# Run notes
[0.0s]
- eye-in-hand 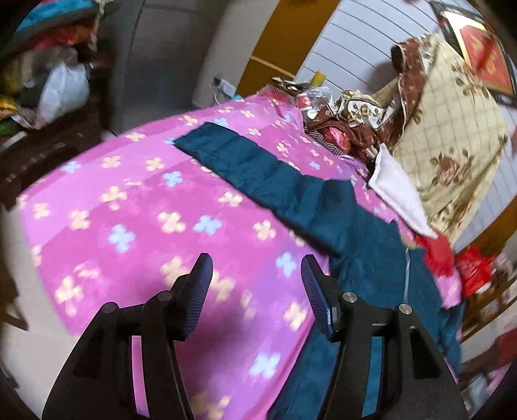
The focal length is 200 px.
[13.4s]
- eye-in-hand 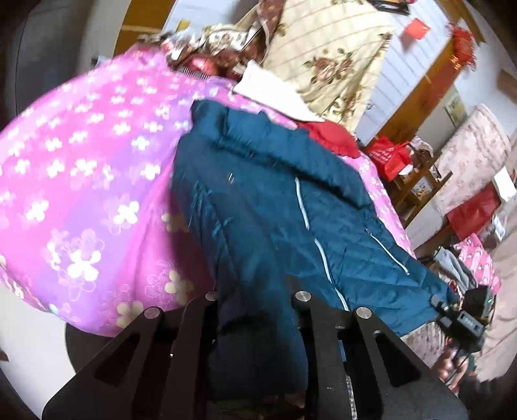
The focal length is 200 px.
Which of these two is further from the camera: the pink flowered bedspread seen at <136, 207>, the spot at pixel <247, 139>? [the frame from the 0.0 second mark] spot at pixel <247, 139>
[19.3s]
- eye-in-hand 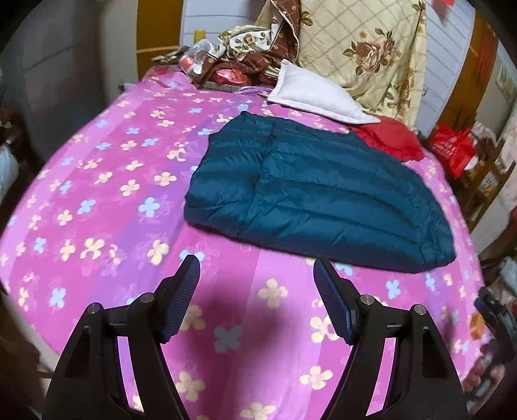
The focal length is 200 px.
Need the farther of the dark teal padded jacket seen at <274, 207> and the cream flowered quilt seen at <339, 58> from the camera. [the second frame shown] cream flowered quilt
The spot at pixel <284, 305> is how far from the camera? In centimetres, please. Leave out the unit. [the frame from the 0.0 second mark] 29.3
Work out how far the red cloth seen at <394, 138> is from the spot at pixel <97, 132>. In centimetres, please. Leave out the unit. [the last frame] 99.0
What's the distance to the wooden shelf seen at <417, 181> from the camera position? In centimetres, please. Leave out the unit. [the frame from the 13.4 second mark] 110.5
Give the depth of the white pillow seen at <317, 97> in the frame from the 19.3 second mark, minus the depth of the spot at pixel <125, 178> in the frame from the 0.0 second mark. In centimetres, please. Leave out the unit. 30.4
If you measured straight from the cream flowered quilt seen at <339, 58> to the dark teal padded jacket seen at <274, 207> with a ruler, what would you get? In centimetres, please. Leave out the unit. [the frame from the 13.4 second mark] 111.0
